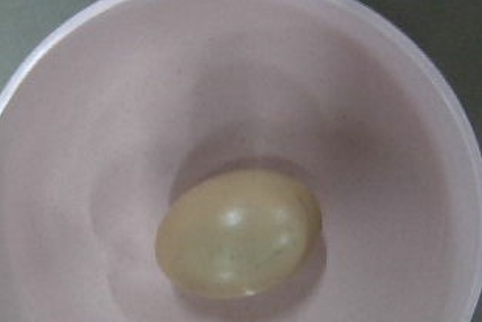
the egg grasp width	6 cm
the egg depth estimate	24 cm
